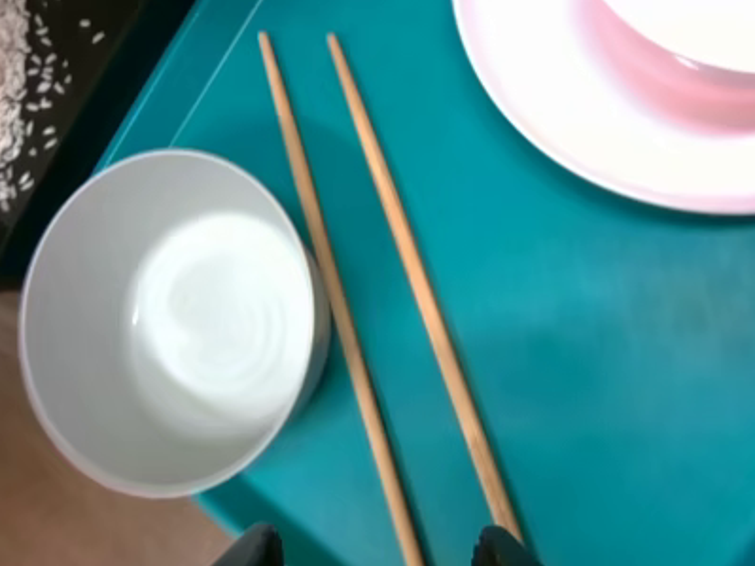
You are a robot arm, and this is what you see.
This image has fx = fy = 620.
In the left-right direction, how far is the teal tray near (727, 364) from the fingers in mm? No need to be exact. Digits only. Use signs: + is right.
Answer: +117
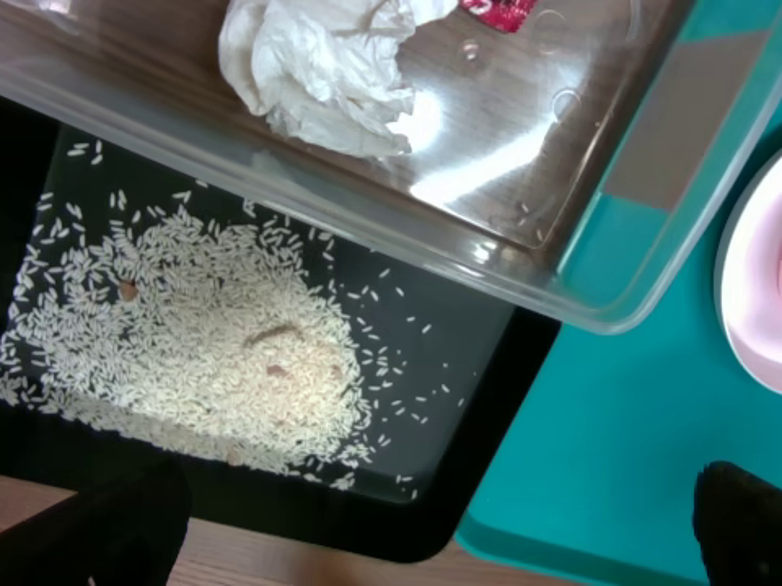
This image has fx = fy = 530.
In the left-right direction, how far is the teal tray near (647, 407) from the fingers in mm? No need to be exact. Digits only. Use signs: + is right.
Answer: +135
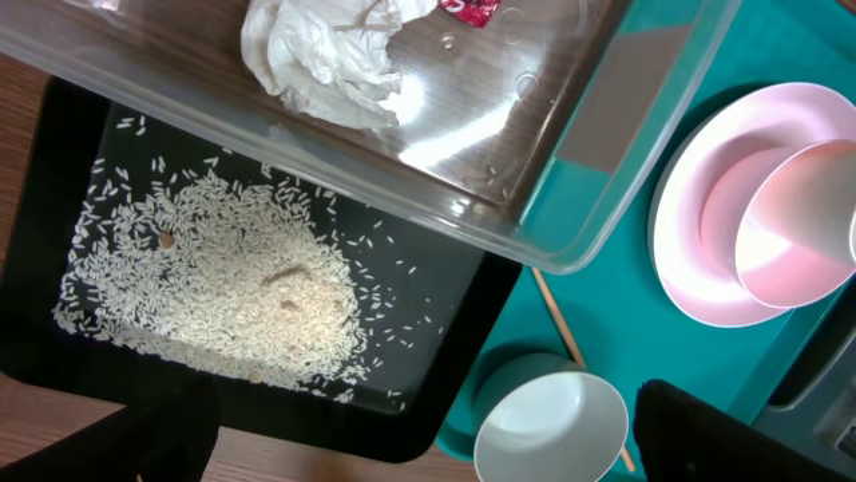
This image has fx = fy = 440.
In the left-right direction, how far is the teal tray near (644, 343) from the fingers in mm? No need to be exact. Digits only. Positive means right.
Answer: +180
